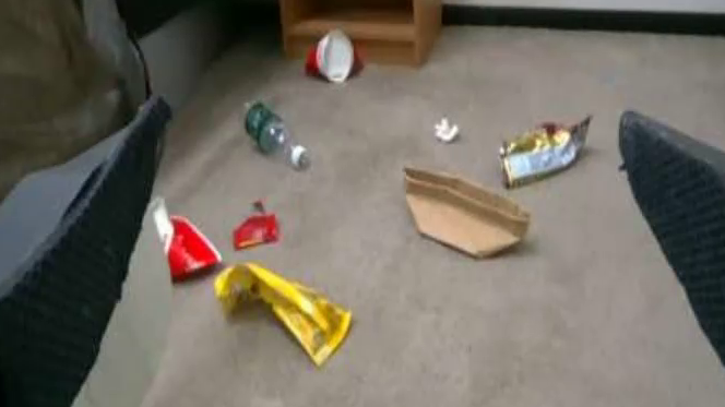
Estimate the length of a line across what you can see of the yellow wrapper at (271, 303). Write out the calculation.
True span ≈ 18.1 cm
Edge pixels: (219, 273), (342, 343)
Span in the image = √((342 - 219)² + (343 - 273)²) = 142 px
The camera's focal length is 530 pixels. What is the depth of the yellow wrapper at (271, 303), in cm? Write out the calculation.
Depth = focal length · true span / span in the image = 530 · 18.1 / 142 = 67.6 cm
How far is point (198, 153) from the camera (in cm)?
108.0
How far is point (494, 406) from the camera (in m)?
0.579
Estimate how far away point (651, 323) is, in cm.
65.3
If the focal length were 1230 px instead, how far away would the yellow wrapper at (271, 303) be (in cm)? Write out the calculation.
Depth = focal length · true span / span in the image = 1230 · 18.1 / 142 = 156.8 cm
